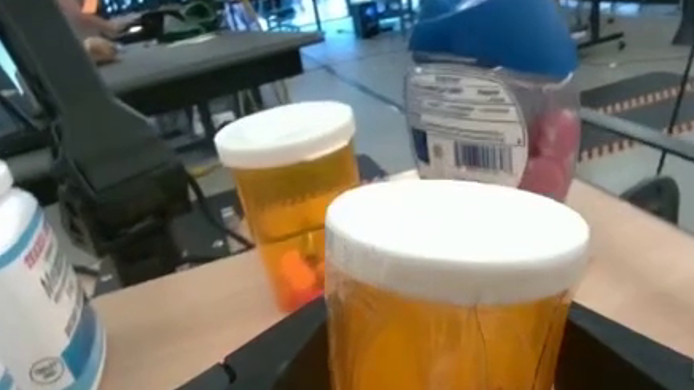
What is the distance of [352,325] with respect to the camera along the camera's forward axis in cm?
8.8

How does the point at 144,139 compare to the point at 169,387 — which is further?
the point at 144,139

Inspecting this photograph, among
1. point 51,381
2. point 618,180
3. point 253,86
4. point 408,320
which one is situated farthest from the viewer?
point 618,180

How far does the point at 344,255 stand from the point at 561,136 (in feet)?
0.43

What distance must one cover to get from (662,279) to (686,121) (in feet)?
10.48

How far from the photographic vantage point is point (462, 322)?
7.9 cm

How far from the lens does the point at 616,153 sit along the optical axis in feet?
8.61

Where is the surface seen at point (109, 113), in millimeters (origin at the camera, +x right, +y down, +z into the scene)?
(-176, -60, 406)

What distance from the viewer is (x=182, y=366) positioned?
178 mm

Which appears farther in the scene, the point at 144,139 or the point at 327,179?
the point at 144,139

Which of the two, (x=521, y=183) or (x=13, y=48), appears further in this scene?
(x=13, y=48)

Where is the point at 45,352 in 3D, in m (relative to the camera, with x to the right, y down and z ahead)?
(-0.088, 0.047, 0.157)

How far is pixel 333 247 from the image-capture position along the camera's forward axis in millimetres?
91

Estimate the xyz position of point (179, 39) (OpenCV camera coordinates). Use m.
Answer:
(-0.365, -0.340, 1.196)

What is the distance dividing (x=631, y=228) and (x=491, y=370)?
152 mm

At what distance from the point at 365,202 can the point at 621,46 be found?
525.6cm

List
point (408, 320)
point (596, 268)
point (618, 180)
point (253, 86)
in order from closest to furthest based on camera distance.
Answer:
point (408, 320)
point (596, 268)
point (253, 86)
point (618, 180)

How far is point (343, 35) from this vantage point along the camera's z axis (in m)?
5.30

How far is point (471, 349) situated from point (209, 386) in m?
0.04

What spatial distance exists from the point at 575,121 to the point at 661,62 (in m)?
4.54

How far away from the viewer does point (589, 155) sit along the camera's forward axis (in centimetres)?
266.7

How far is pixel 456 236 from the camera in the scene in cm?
8.5

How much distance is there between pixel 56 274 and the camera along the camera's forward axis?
0.17 m
